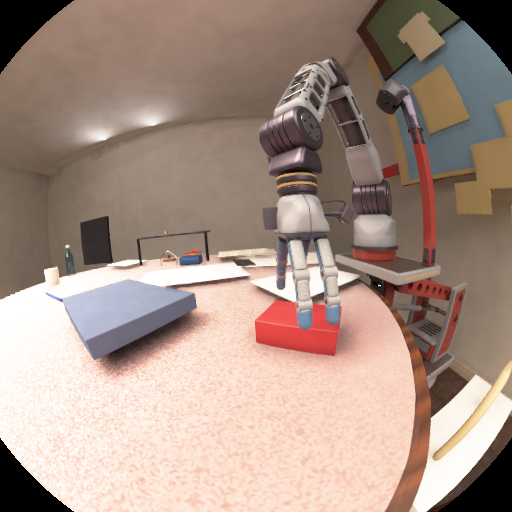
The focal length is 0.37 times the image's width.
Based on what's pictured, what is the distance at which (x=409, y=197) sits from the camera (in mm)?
1129

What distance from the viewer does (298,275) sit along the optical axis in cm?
20.9

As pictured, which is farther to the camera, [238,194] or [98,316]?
[238,194]

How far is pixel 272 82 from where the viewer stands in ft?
5.92

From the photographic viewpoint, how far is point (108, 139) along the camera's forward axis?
7.754 ft

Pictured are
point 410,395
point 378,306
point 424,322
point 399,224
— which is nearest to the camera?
point 410,395

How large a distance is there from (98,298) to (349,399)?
50.7 cm

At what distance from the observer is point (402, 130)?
0.89 meters

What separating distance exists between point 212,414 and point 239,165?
10.589ft

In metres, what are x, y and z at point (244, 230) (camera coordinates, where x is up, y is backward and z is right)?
(0.416, -3.062, -0.187)

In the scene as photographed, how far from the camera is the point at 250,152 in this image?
287.6 centimetres

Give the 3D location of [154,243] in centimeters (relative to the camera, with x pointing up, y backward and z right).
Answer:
(21.8, -297.8, -177.3)

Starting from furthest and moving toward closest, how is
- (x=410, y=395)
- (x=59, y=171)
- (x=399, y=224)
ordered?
(x=59, y=171) > (x=399, y=224) > (x=410, y=395)

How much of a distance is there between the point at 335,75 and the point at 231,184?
2.80 meters

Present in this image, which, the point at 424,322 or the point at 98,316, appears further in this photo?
the point at 424,322

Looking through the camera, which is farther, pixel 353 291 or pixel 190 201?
pixel 190 201

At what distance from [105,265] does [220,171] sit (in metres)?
2.90

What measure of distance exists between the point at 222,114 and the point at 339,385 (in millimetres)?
3593

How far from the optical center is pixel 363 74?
3.603 feet

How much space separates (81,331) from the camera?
0.18m

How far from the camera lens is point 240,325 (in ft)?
1.18

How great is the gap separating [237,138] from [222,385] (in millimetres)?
3427

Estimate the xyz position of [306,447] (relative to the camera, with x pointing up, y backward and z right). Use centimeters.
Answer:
(-17.2, -10.3, 4.5)
